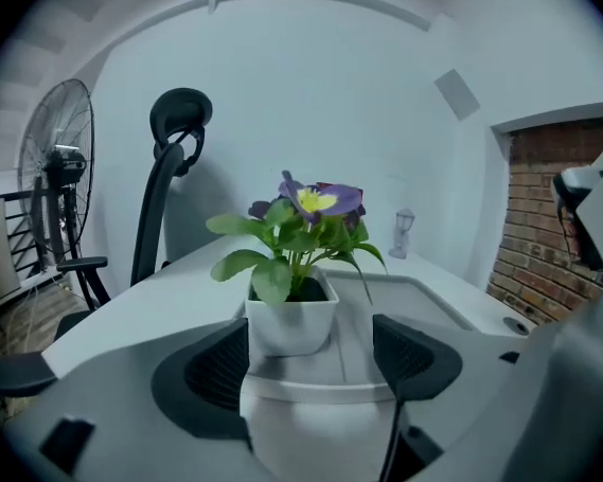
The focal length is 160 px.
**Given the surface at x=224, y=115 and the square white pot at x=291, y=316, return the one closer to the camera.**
The square white pot at x=291, y=316.

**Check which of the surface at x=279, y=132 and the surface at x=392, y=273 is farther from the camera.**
The surface at x=279, y=132.

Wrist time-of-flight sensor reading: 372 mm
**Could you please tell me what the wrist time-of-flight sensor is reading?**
The wrist time-of-flight sensor is reading 372 mm.

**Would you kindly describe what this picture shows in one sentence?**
A wide-angle view from a gripper shows a flowering plant in a white pot between two dark fingers, with a white tabletop, a fan, a chair and a brick wall around it.

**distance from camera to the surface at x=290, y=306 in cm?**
Approx. 11.2cm.

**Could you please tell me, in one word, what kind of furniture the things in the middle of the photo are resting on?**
Table

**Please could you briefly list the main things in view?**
Potted plant, tray, gripper fingers, lantern-like object, chair, fan, brick wall

